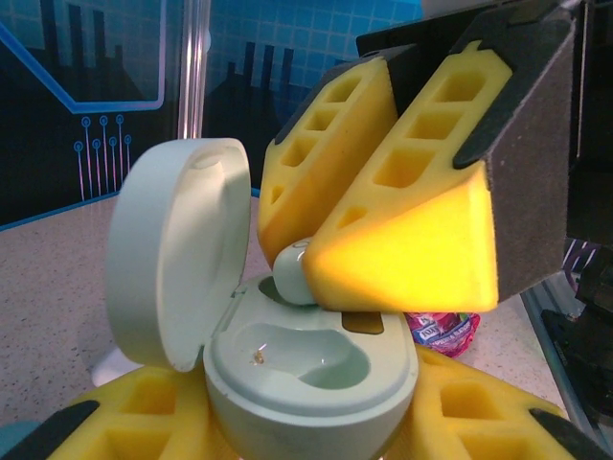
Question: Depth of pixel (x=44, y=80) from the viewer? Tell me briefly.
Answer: In camera coordinates, pixel (x=44, y=80) has a depth of 0.54m.

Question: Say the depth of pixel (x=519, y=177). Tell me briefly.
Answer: From where the picture was taken, pixel (x=519, y=177) is about 0.07m away.

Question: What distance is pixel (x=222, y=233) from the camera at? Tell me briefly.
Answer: The estimated depth of pixel (x=222, y=233) from the camera is 0.09m.

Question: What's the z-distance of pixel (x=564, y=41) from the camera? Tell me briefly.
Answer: Pixel (x=564, y=41) is at a depth of 0.07m.

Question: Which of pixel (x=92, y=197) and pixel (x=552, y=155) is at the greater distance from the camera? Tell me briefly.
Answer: From the camera's viewpoint, the farther of pixel (x=92, y=197) and pixel (x=552, y=155) is pixel (x=92, y=197).

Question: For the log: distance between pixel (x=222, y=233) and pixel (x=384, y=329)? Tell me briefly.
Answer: The direct distance between pixel (x=222, y=233) and pixel (x=384, y=329) works out to 0.04m.

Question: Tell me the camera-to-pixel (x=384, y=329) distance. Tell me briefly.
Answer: Pixel (x=384, y=329) has a depth from the camera of 0.07m.

